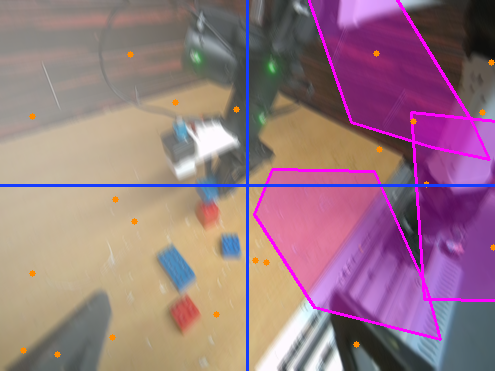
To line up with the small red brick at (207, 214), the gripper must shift left.
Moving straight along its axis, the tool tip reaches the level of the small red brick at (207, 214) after 278 mm.
